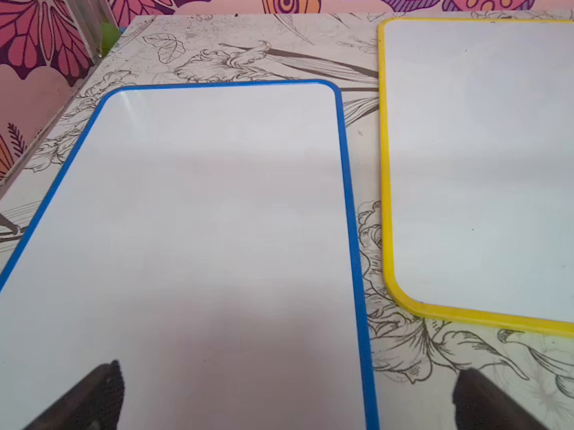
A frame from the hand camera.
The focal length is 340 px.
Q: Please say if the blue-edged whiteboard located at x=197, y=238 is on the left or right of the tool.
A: left
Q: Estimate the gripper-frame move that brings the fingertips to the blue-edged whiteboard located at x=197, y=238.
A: left: 56 millimeters, down: 30 millimeters and forward: 115 millimeters
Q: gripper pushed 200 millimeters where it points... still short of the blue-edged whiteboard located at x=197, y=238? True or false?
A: false
